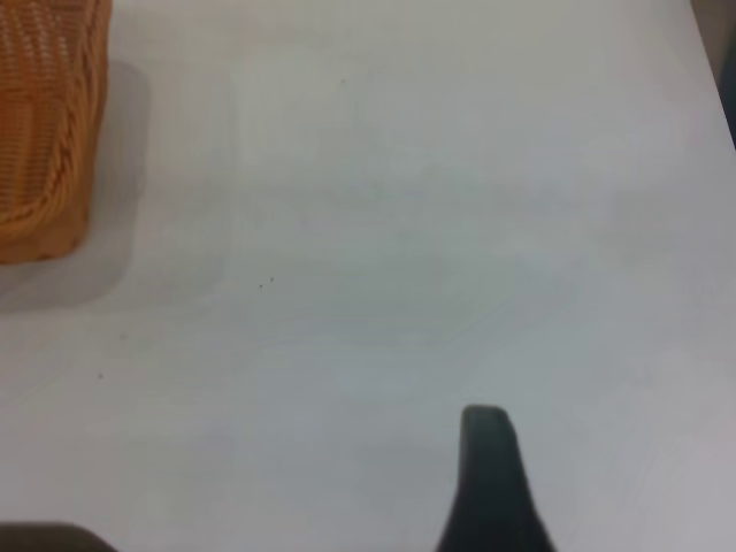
What's the depth of the spot at pixel (557,354) in this frame, in inches?

Along the camera's viewing axis, the spot at pixel (557,354) is 17.5 inches out.

Estimate the distance from the camera to the spot at pixel (513,523). Answer in inches.

Seen from the camera, the spot at pixel (513,523) lies at a depth of 3.5 inches.

Where along the depth axis is the spot at pixel (212,439), counting from the camera, in inches?

The estimated depth of the spot at pixel (212,439) from the camera is 16.3 inches.

Depth estimate for the spot at pixel (733,291), please. Answer in inches.

Relative to the camera, the spot at pixel (733,291) sits at a depth of 18.4 inches.

In this picture, how far from the camera is the spot at pixel (703,516), in inches?

Along the camera's viewing axis, the spot at pixel (703,516) is 16.0 inches out.

The spot at pixel (445,458) and the spot at pixel (489,121): how much farther off is the second one, in inches?

The depth of the spot at pixel (489,121) exceeds that of the spot at pixel (445,458) by 4.4 inches.

